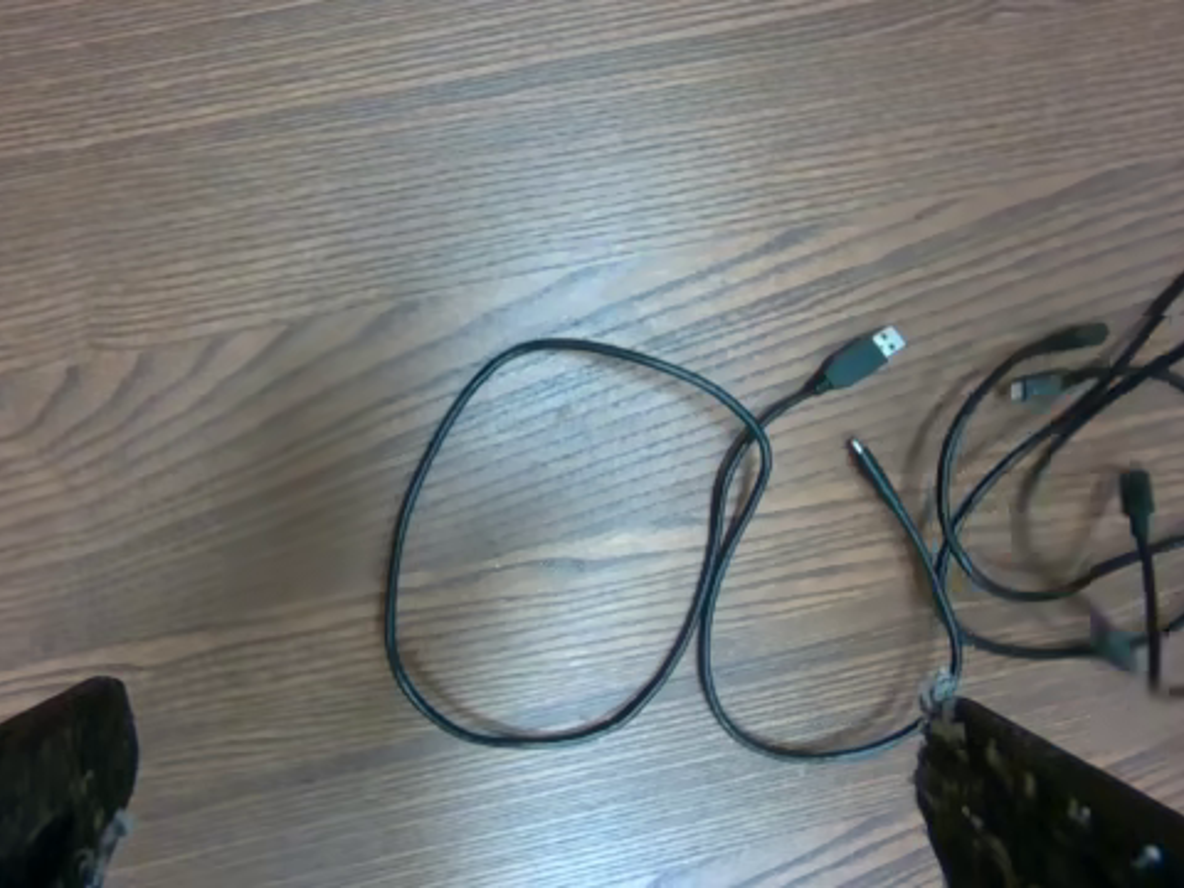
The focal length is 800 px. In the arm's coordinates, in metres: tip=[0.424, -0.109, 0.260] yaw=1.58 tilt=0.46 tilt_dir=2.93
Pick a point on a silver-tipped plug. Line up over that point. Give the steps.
Silver-tipped plug: at (871, 351)
Going straight down, the gripper lands at: (472, 514)
Gap right in the picture: about 0.179 m
Gap up in the picture: about 0.076 m
Picture right, in the arm's axes = (cos(yaw), sin(yaw)) = (cos(1.58), sin(1.58)) = (-0.009, 1.000)
Picture up, in the arm's axes = (-sin(yaw), cos(yaw)) = (-1.000, -0.009)
Move = gap right * picture right + gap up * picture up = 0.179 * (-0.009, 1.000) + 0.076 * (-1.000, -0.009) = (-0.078, 0.178) m
Target = tip + move = (0.424, -0.109) + (-0.078, 0.178) = (0.346, 0.069) m
Distance to move = sqrt((-0.078)^2 + 0.178^2) = 0.194 m
Lined up already (within 0.02 m)? 0.194 >= 0.02, so no
